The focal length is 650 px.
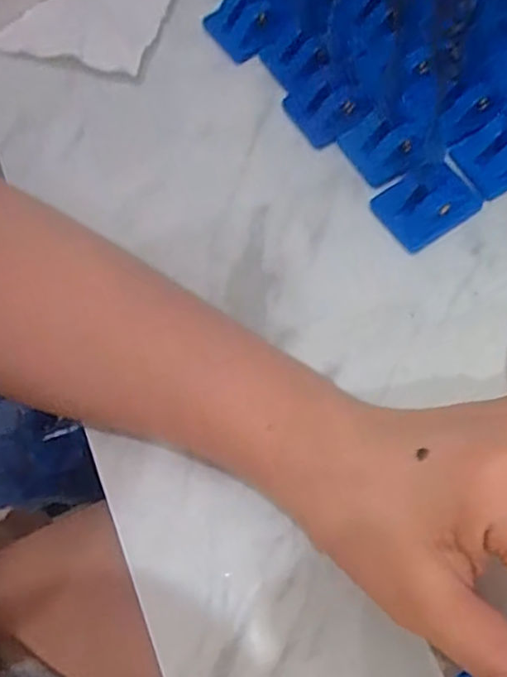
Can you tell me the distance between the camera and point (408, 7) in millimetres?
349

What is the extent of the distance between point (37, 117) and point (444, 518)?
0.305 m

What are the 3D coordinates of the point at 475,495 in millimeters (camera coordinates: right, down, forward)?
(60, 42, 166)

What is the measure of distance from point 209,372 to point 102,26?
0.233 metres

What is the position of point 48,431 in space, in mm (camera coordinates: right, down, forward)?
(-251, 118, 819)

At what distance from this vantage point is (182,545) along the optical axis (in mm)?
258

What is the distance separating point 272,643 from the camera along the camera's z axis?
23.9cm

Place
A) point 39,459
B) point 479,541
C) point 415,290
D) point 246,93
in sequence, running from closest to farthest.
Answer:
point 479,541, point 415,290, point 246,93, point 39,459

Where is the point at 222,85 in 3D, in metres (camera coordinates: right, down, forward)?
(-0.014, -0.130, 0.363)

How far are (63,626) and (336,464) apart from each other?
0.793ft

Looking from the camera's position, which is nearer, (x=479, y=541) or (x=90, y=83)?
(x=479, y=541)

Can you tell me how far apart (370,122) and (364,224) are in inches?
2.05

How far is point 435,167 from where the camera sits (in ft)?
1.020

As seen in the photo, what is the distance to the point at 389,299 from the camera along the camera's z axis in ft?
0.977

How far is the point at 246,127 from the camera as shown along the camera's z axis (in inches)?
13.80

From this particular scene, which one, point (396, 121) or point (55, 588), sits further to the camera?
point (55, 588)

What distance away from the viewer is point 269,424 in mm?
219

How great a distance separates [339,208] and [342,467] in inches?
6.24

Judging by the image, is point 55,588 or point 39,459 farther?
point 39,459

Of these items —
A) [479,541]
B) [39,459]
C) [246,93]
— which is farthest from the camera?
[39,459]

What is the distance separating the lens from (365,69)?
0.341 meters

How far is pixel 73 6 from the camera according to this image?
1.294 feet
